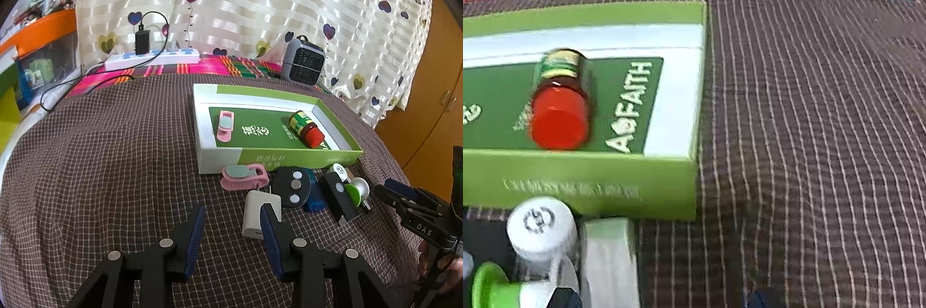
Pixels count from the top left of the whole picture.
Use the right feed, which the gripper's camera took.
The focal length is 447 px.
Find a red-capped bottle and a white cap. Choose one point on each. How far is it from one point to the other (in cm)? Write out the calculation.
Red-capped bottle: pixel (561, 109), depth ≈ 20.1 cm
White cap: pixel (543, 227), depth ≈ 16.6 cm
Difference in the image plane ≈ 5.2 cm
Depth difference = 20.1 - 16.6 = 3.5 cm
Distance = √(difference in the image plane² + depth difference²) = √(5.2² + 3.5²) = 6.3 cm
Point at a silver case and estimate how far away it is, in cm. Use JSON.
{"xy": [614, 301], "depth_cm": 15.1}
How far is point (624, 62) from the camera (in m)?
0.272
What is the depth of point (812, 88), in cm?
25.0
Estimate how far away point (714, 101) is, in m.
0.246
